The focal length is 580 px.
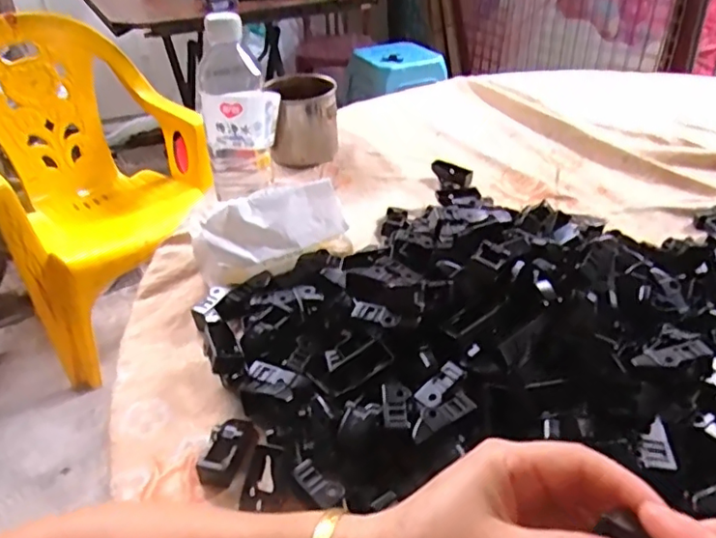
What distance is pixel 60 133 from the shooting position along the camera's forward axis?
1.527m

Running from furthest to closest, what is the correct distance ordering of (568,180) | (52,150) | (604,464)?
1. (52,150)
2. (568,180)
3. (604,464)

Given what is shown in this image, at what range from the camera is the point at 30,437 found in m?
1.342

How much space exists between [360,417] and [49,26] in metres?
1.426

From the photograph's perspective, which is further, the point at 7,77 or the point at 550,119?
the point at 7,77

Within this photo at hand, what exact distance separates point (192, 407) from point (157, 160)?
233.5 centimetres

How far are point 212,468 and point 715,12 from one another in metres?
2.476

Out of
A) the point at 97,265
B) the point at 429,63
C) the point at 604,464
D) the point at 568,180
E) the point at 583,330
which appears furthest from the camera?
the point at 429,63

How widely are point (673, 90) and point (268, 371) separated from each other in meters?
1.007

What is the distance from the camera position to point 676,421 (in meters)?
0.373

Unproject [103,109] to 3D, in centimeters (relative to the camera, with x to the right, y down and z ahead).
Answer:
(-101.0, -63.4, 228.3)

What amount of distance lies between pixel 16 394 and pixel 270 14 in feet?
4.363

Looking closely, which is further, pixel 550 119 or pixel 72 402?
pixel 72 402

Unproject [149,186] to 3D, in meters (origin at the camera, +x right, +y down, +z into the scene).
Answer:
(-0.560, -0.220, 1.543)

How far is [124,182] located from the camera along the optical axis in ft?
5.140

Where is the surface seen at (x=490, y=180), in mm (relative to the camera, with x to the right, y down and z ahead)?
(159, -107, 693)

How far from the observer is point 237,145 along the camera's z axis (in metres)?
0.546

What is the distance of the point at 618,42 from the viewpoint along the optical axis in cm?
231.9

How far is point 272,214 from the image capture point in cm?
52.6

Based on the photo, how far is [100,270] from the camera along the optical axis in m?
1.309

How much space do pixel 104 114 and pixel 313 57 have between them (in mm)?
953

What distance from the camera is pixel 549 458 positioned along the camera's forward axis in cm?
25.0

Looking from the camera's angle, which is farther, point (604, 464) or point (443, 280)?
point (443, 280)
